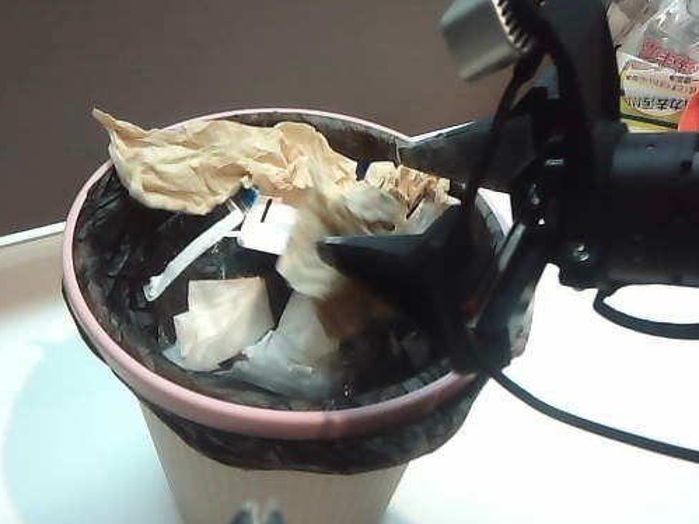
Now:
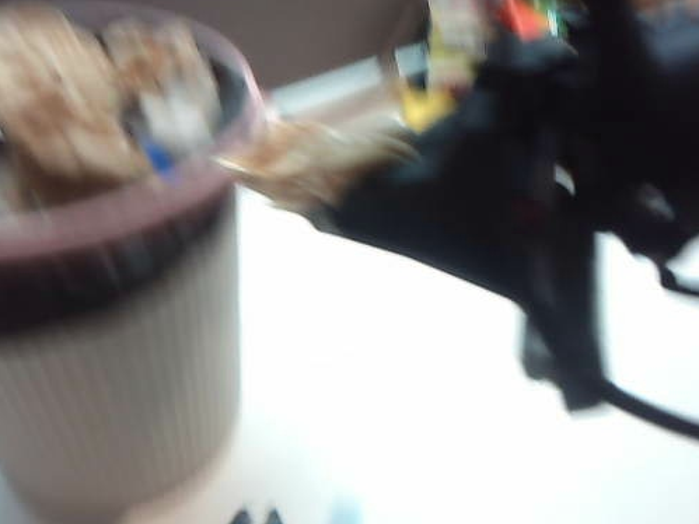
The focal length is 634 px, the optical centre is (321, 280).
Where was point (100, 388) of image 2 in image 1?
[314, 502]
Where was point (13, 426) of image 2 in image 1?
[220, 508]
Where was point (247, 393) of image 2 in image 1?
hidden
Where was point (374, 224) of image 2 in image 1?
moved
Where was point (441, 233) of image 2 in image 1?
moved
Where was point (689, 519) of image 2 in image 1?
out of view
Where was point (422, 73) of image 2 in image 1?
hidden
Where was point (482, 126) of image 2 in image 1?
moved
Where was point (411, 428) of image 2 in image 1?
out of view
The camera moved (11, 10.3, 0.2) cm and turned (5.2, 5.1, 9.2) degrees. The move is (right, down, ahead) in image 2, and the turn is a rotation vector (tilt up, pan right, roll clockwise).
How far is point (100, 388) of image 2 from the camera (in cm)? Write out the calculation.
In image 1: (314, 502)
Lens distortion: small
Without the rotation = (314, 502) rotated by (-5.2, -5.1, -9.2) degrees = (298, 572)
Shift in x = 298 - 100 = 198 px
Pixels from centre = 298 - 321 = -23 px
Depth = (focal length * move right - pixels from centre * move ahead) / shift = (634 * 11 - (-23) * 0.2) / 198 = (6974 - (-4.6)) / 198 = 6978.6 / 198 = 35.2 cm
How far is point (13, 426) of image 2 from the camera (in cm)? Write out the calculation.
In image 1: (220, 508)
Lens distortion: small
Without the rotation = (220, 508) rotated by (-5.2, -5.1, -9.2) degrees = (201, 598)
Shift in x = 201 - 13 = 188 px
Pixels from centre = 201 - 321 = -120 px
Depth = (focal length * move right - pixels from centre * move ahead) / shift = (634 * 11 - (-120) * 0.2) / 188 = (6974 - (-24)) / 188 = 6998 / 188 = 37.2 cm
